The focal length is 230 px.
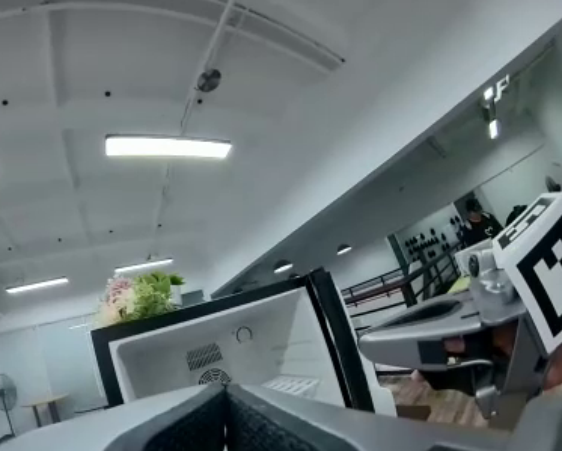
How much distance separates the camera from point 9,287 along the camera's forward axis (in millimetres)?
2107

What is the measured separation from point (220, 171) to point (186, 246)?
261.0 centimetres

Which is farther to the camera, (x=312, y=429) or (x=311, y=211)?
(x=311, y=211)

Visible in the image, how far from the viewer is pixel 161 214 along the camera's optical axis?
4.073 meters

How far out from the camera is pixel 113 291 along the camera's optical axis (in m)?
0.277

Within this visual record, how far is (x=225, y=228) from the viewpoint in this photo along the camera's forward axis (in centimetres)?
460.7

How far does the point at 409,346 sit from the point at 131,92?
112.03 inches

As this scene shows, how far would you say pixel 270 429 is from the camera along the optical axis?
2.44 inches

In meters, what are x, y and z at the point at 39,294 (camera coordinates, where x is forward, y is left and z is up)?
(2.883, 4.959, -1.235)

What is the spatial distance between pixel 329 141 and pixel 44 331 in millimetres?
6007

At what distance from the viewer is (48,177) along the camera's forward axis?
2017 mm

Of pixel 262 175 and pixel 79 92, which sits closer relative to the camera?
pixel 79 92

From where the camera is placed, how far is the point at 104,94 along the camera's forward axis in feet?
5.859

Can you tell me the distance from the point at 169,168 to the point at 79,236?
7.660 ft

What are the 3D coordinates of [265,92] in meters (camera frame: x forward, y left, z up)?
(2.866, 0.125, 1.717)

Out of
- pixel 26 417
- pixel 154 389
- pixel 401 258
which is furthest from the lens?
pixel 401 258

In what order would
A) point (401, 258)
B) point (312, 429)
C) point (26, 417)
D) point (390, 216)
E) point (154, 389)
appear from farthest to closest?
point (401, 258) → point (390, 216) → point (26, 417) → point (154, 389) → point (312, 429)

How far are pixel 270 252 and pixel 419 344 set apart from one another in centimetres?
375.5

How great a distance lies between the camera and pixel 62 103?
5.060 ft

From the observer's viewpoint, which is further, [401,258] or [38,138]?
[401,258]

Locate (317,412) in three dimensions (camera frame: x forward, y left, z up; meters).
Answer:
(0.068, -0.017, -0.067)

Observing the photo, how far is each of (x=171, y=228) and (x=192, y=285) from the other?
158.7cm

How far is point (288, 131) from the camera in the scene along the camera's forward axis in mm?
3305
